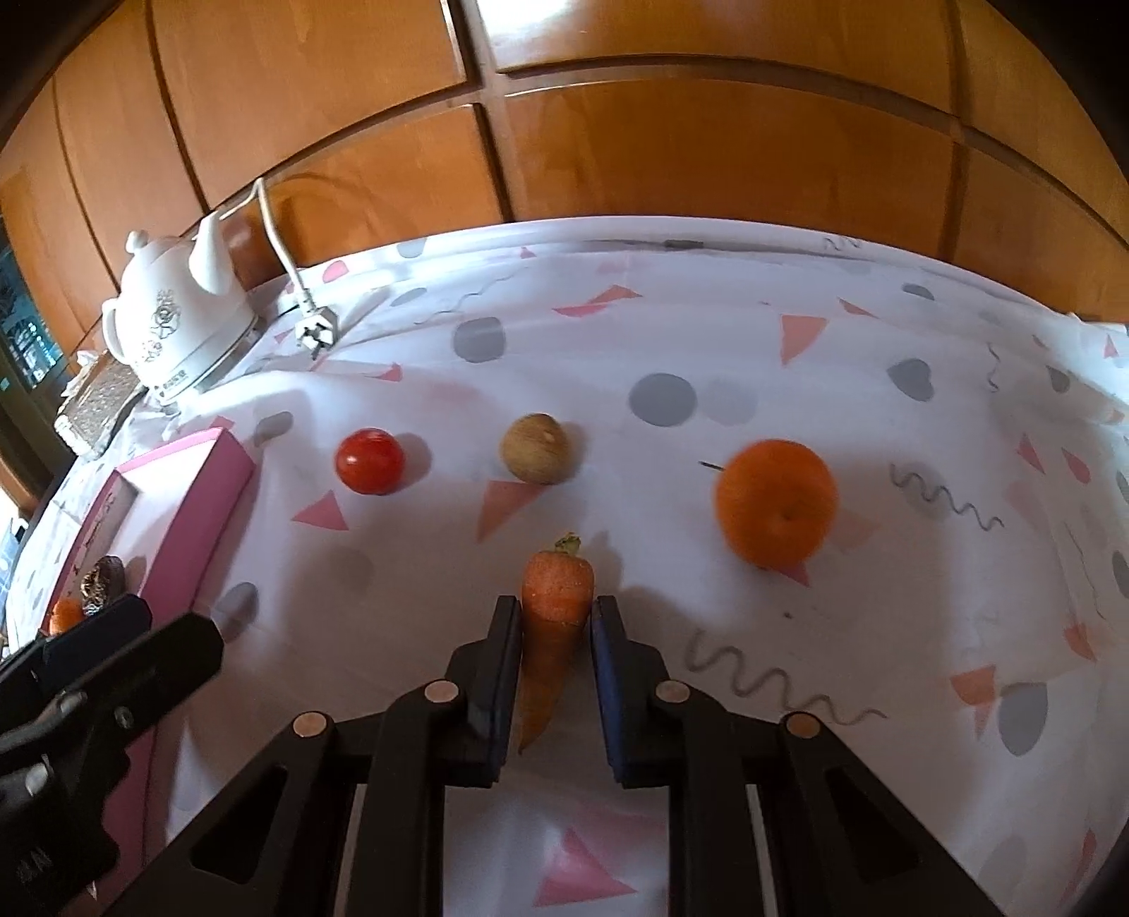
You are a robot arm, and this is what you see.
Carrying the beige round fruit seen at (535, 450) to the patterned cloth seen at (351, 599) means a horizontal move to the left in the frame.
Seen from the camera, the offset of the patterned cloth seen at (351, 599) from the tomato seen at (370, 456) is 0.0 cm to the left, 5.4 cm down and 2.2 cm back.
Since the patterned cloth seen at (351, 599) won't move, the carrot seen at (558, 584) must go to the left in the image to meet it.
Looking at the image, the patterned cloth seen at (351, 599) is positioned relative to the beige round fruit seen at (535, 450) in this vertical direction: down.
